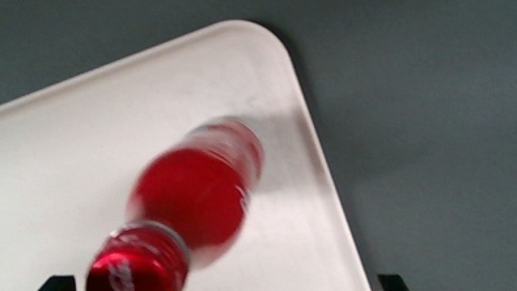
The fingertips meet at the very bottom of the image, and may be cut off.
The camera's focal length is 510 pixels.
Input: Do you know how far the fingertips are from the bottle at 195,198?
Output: about 50mm
